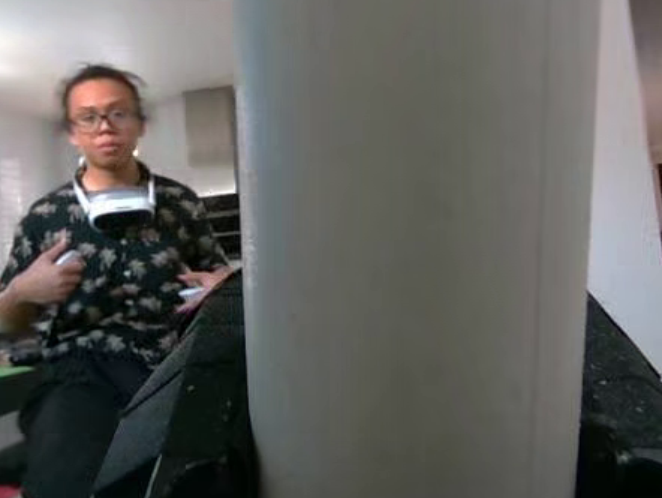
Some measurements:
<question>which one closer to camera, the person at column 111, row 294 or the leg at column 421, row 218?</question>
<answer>The leg is the nearer one.</answer>
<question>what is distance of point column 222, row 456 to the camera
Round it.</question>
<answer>Its depth is about 2 in.</answer>
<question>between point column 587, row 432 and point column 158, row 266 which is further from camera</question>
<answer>Point column 158, row 266 is deeper.</answer>
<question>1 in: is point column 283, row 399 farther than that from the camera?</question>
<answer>Yes.</answer>
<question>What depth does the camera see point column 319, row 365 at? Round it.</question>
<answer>That's 2 in.</answer>
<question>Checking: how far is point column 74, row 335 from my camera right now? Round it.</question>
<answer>The depth is 50 in.</answer>
